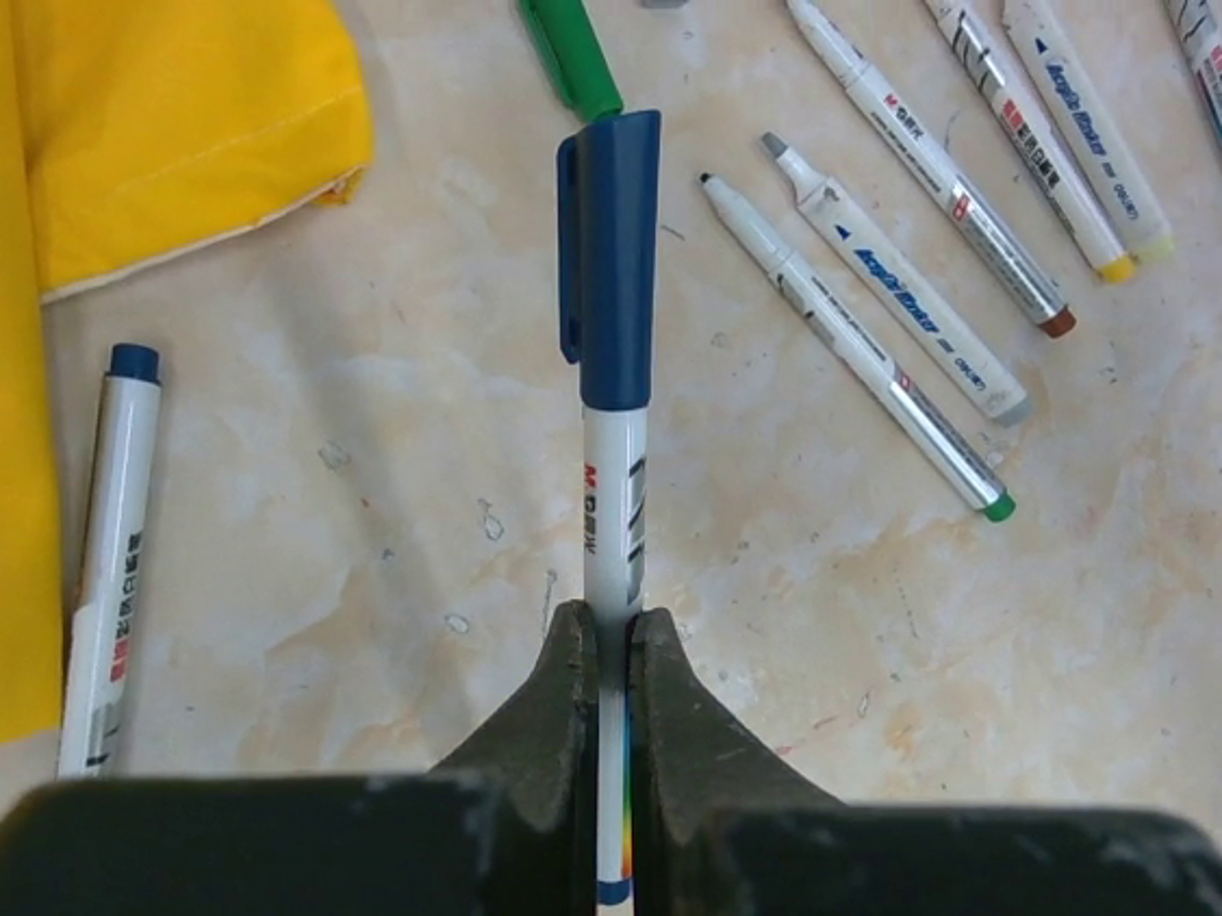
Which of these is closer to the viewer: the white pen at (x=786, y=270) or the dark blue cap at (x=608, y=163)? It's the dark blue cap.
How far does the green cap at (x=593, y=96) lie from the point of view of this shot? Maybe 8.3 inches.
